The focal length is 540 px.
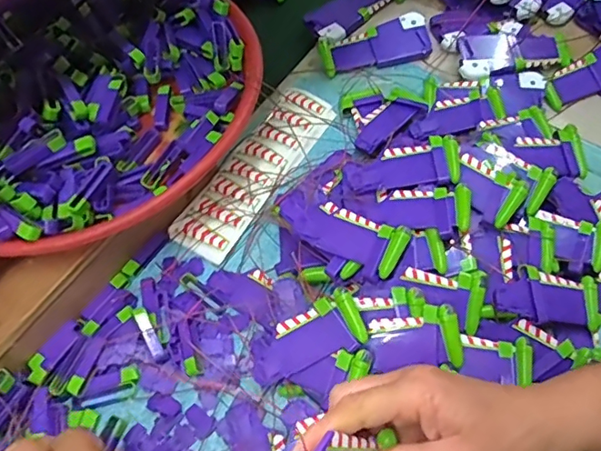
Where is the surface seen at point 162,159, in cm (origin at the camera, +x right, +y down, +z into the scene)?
(-10.9, -5.2, 43.9)

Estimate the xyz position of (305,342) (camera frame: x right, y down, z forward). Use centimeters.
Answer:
(0.4, 8.6, 39.8)

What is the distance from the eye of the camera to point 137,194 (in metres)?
0.433

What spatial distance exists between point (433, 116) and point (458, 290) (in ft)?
0.642

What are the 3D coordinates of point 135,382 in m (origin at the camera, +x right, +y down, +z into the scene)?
(-0.126, 0.120, 0.425)

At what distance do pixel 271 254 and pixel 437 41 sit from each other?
1.037 feet

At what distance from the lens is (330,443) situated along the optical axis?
275mm

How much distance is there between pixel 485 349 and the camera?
385 millimetres

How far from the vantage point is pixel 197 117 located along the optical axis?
46.4 centimetres

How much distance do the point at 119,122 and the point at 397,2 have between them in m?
0.358

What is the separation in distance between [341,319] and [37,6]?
15.55 inches

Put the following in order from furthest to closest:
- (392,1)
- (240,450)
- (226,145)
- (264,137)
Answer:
(392,1), (264,137), (226,145), (240,450)

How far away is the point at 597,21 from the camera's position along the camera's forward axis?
559 mm

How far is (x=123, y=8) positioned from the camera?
513 mm

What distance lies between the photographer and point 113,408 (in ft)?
1.384

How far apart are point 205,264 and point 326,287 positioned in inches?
4.48

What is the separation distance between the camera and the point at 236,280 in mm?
462

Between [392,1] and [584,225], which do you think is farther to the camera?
[392,1]

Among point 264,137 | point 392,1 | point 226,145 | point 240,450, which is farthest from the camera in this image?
point 392,1

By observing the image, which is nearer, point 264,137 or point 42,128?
point 42,128

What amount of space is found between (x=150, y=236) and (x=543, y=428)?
0.347 meters

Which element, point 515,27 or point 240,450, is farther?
point 515,27

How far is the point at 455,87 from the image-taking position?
533 mm
